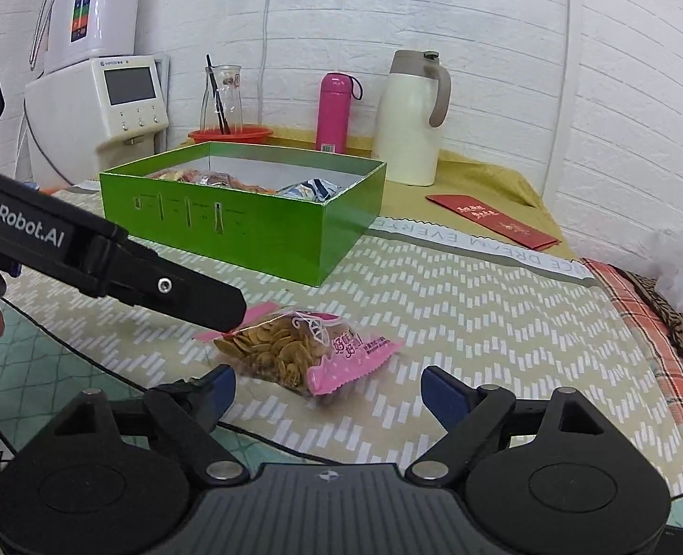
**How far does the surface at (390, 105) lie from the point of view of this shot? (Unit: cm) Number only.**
58.7

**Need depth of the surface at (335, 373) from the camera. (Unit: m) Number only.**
0.164

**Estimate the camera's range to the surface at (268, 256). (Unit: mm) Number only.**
279

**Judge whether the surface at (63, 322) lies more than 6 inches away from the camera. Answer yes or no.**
Yes

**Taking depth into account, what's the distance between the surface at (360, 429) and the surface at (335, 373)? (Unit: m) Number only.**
0.033

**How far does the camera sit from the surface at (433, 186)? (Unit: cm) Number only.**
64.5

